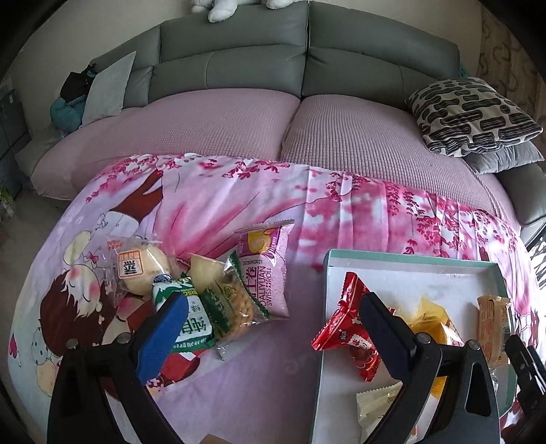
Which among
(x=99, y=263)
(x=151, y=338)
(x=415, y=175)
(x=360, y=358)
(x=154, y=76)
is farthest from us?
(x=154, y=76)

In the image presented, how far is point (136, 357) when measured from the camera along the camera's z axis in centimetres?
5.6

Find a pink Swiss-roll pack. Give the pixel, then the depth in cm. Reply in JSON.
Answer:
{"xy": [264, 273], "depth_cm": 17.6}

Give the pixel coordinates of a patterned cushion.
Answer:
(471, 113)

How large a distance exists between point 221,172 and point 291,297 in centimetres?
21.4

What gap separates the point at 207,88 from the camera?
699 millimetres

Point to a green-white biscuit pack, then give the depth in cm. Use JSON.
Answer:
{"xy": [193, 321], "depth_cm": 14.4}

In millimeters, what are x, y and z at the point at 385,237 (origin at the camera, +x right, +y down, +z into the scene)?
(142, 3, 235)

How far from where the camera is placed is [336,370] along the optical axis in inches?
5.92

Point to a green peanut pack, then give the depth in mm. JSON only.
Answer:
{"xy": [235, 307], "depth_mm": 150}

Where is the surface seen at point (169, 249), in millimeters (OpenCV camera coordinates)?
(-114, 16, 214)

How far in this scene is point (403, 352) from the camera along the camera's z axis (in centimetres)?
6.0

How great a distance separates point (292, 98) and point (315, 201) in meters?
0.638

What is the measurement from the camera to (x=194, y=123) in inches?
18.59

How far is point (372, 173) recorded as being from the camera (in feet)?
1.080

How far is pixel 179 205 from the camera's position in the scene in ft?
0.872

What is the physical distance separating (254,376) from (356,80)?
3.002 ft

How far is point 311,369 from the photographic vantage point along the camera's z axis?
6.08 inches

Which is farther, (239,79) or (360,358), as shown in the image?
(239,79)

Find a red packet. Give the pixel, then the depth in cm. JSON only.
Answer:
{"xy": [345, 321], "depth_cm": 13.6}

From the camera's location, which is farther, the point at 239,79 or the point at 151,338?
the point at 239,79

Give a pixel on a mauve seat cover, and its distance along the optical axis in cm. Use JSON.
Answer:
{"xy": [222, 126], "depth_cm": 44.8}

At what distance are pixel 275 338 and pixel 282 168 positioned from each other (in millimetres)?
247
